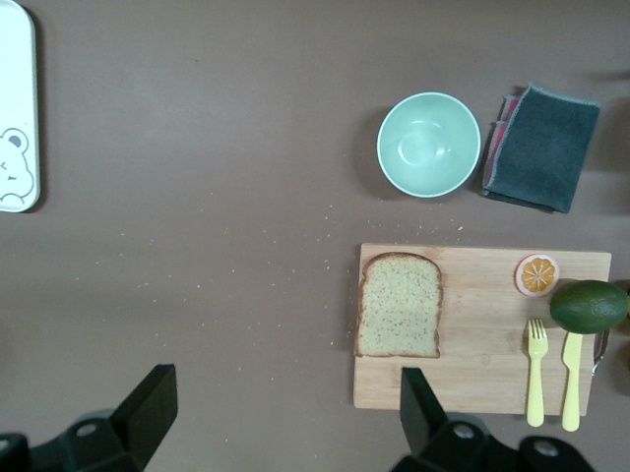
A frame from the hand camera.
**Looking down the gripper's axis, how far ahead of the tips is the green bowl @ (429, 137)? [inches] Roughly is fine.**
Roughly 13 inches

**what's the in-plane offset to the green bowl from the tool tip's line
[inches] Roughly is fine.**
Right 6 inches, up 6 inches

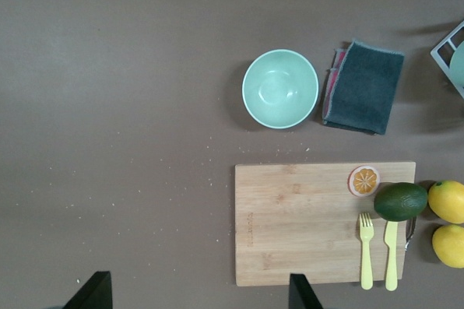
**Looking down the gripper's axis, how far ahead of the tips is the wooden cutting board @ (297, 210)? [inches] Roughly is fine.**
Roughly 15 inches

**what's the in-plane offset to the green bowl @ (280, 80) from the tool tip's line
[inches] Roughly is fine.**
Right 4 inches, up 7 inches

